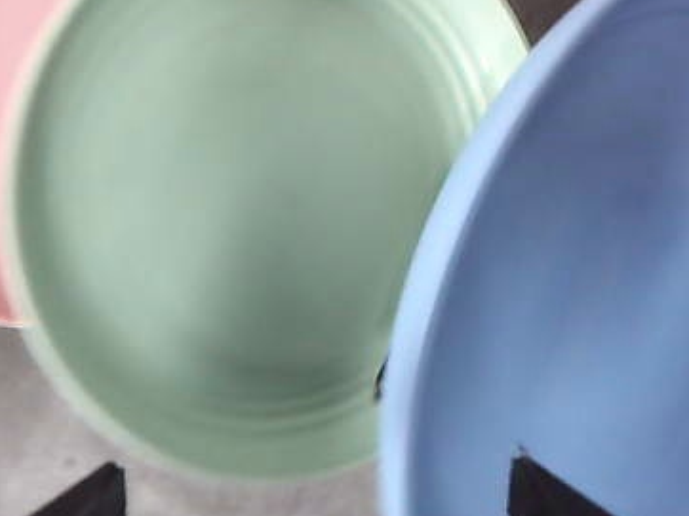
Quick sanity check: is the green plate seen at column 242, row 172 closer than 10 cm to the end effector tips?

No

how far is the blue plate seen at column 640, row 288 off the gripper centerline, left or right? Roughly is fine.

Right 8 cm

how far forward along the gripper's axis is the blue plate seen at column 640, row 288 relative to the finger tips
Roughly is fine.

About 10 cm

